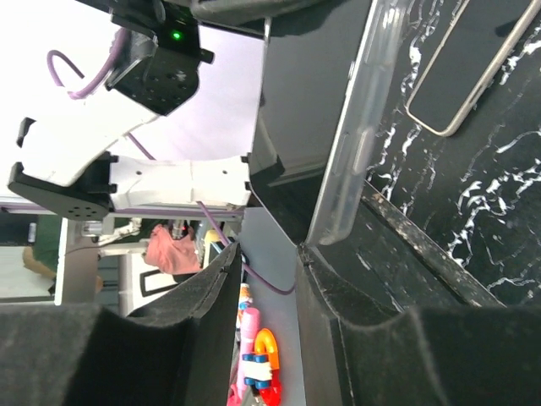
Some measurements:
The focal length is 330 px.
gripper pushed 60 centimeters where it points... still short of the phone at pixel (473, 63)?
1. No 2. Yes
1.
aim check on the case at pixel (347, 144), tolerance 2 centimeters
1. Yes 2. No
2.
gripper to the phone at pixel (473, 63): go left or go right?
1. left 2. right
2.
